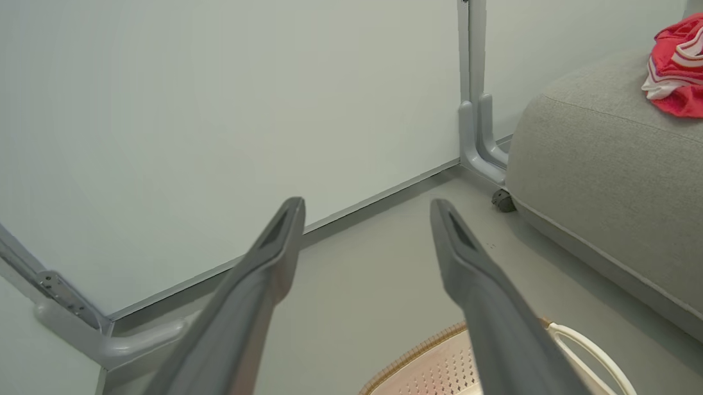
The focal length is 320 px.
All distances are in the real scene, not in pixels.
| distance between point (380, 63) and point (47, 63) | 55.7 cm |
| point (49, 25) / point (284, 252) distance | 59.6 cm |
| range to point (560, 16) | 78.8 cm |
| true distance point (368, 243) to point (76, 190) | 58.9 cm |
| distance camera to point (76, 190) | 53.7 cm |
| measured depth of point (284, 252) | 8.3 cm |
